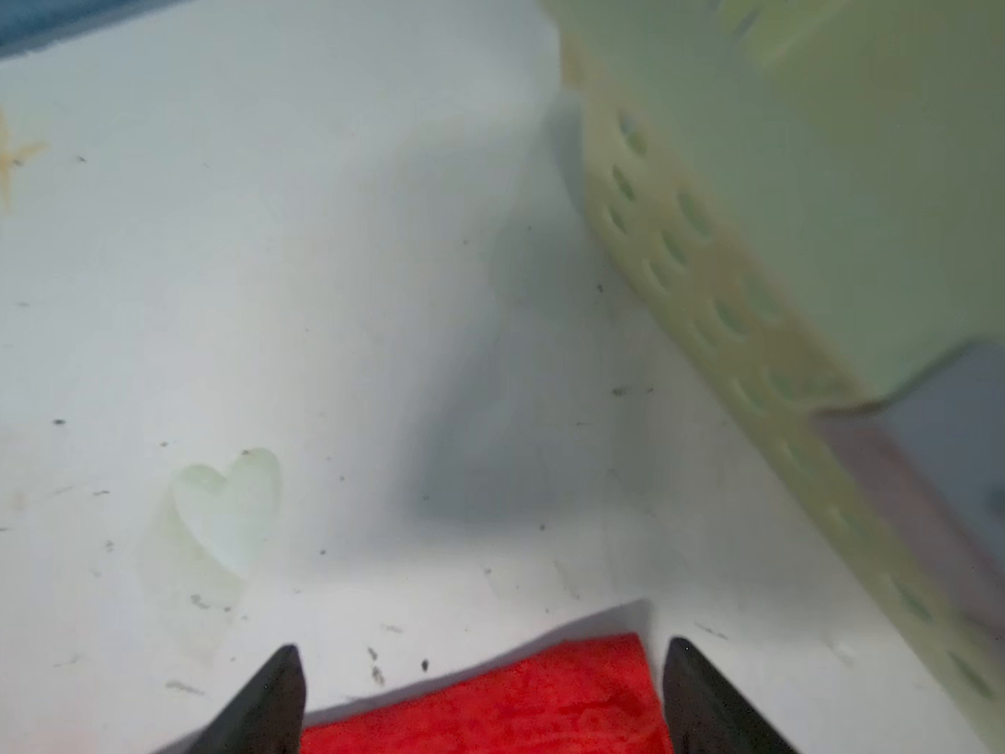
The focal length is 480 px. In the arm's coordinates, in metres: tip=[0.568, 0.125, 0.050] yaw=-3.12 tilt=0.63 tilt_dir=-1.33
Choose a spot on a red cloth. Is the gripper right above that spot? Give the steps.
Red cloth: at (553, 727)
Going straight down, the gripper lands at: (490, 612)
Offset right in the image ≈ 0.015 m
Offset up in the image ≈ -0.024 m
Image right, in the arm's axes = (cos(yaw), sin(yaw)) = (cos(-3.12), sin(-3.12)) = (-1.000, -0.022)
Image up, in the arm's axes = (-sin(yaw), cos(yaw)) = (0.022, -1.000)
Move = offset right × image right + offset up × image up = 0.015 × (-1.000, -0.022) + (-0.024) × (0.022, -1.000) = (-0.016, 0.024) m
New position = tip + move = (0.568, 0.125) + (-0.016, 0.024) = (0.552, 0.149) m
Length of the move = √((-0.016)² + 0.024²) = 0.029 m
Lined up (within 0.02 m)? 0.029 ≥ 0.02, so no
